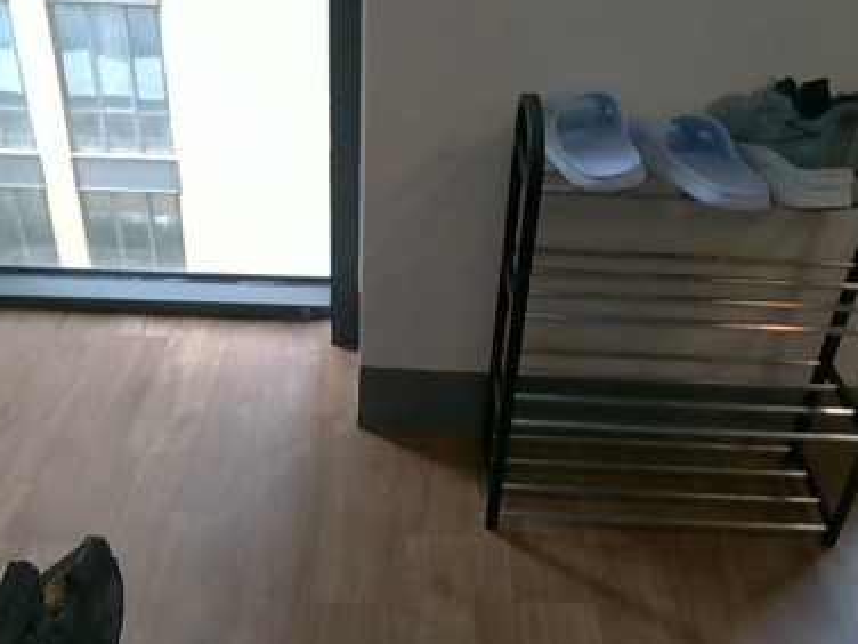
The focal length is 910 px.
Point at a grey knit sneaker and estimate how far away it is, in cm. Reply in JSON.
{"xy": [795, 135], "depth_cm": 92.3}
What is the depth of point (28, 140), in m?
1.68
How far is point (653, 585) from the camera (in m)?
1.08
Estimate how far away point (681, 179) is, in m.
0.94
